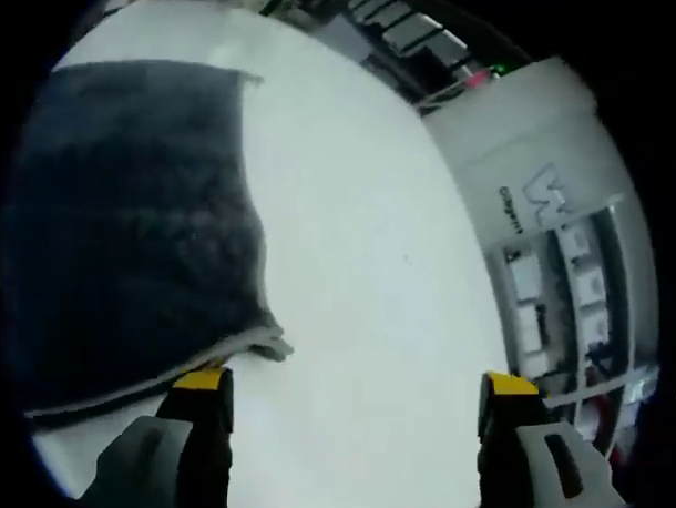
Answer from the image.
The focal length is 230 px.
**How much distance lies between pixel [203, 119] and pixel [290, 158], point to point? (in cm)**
About 11.0 cm.

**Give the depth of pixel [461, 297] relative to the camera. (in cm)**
About 45.6 cm.

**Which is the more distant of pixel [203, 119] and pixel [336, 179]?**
Pixel [336, 179].

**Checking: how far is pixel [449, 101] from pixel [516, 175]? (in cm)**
About 109.8 cm.

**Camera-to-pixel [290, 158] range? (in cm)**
About 24.7 cm.

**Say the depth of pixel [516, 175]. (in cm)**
About 180.1 cm.

